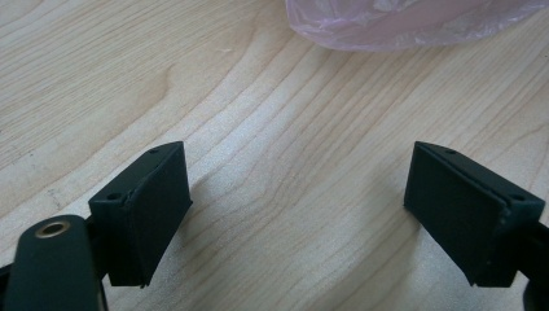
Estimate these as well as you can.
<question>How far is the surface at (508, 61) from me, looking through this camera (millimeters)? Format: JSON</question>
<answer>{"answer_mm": 131}</answer>
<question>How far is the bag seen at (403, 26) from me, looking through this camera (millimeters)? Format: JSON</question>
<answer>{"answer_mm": 141}</answer>
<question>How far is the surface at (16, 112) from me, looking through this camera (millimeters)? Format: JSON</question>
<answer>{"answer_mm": 119}</answer>
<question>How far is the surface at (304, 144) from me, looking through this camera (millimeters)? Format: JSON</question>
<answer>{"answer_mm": 112}</answer>
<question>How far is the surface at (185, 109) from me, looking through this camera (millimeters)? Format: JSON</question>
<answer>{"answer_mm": 120}</answer>
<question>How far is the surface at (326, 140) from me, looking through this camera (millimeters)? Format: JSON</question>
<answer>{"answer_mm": 113}</answer>
